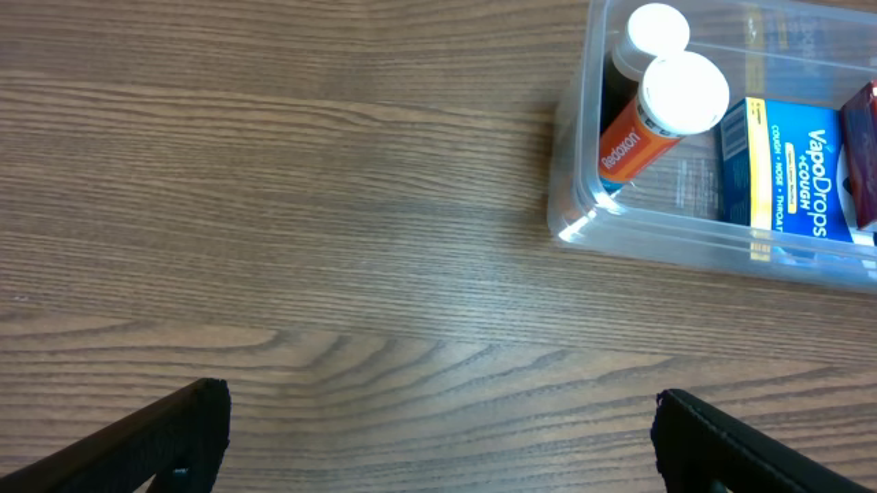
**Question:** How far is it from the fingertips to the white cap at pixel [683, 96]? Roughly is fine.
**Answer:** 15 cm

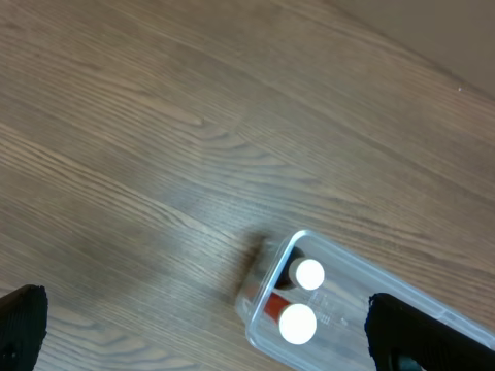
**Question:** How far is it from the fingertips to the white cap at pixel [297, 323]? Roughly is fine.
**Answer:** 23 cm

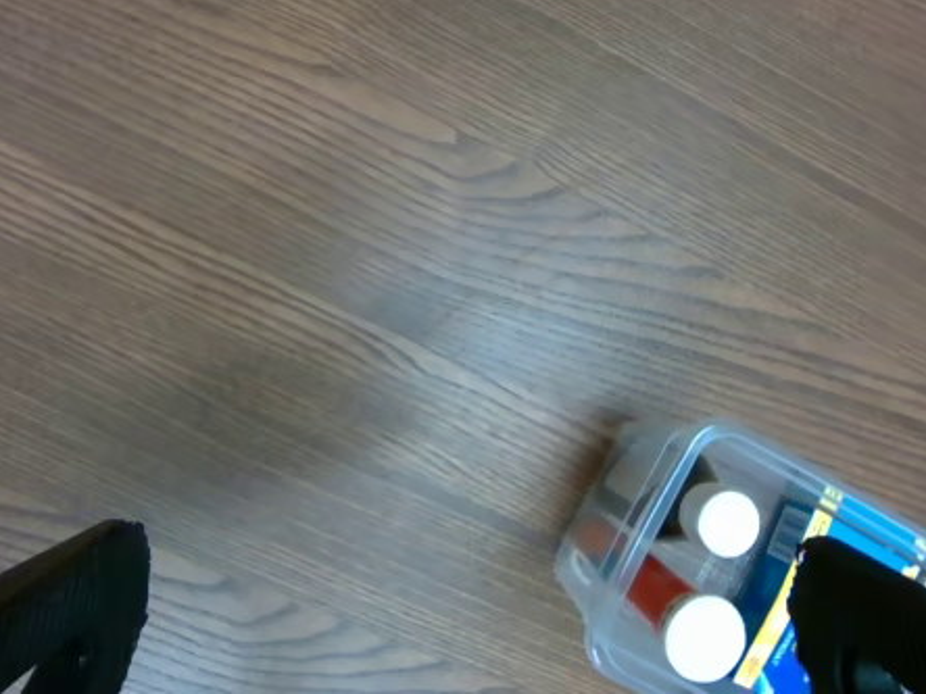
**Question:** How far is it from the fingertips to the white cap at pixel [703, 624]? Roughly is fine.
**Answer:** 22 cm

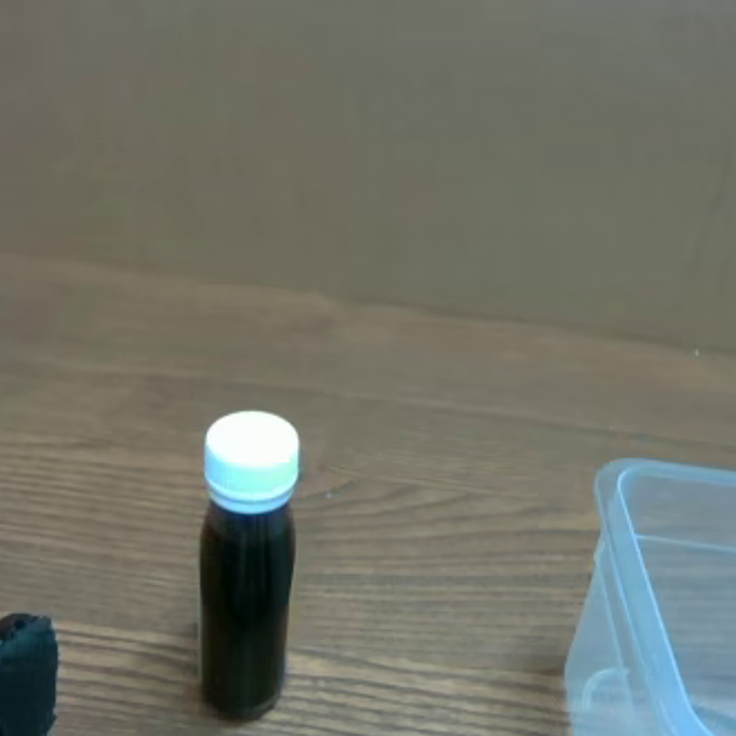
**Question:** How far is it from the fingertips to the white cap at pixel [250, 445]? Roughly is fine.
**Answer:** 14 cm

